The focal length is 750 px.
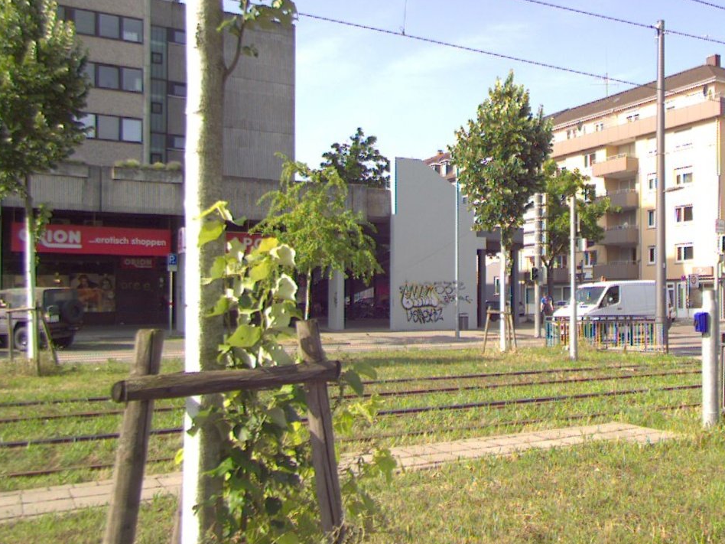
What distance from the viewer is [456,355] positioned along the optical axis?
16065mm

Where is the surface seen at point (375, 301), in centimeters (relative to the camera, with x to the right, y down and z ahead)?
(103, 197, 5339)

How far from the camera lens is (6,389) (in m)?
11.0

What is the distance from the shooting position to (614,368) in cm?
1358

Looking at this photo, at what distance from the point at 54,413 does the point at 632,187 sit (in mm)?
56021

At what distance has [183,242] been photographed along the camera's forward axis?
243 cm

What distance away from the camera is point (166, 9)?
2.35 metres

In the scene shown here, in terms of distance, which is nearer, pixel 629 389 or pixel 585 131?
pixel 629 389

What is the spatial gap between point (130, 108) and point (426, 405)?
39.6 meters

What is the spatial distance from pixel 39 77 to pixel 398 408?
890 cm

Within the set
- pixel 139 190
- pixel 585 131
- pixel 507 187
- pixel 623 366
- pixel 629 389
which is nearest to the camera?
pixel 629 389

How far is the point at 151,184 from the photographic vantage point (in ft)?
106

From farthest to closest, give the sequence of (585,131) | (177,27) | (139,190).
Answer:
(585,131) > (139,190) > (177,27)

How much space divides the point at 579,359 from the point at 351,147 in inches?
1274

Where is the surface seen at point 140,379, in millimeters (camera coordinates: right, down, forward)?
(-3538, 1666, 12664)

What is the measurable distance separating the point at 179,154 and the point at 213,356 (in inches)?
24.5

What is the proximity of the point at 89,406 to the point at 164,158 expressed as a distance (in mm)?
7775

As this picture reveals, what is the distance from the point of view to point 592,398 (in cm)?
954

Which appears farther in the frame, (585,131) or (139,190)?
(585,131)

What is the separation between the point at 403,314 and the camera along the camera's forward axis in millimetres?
37366

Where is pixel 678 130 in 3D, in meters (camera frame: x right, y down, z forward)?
(23.82, -10.23, 54.44)

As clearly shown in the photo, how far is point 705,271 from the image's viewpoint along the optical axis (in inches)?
2060

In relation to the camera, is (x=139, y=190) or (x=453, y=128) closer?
(x=453, y=128)
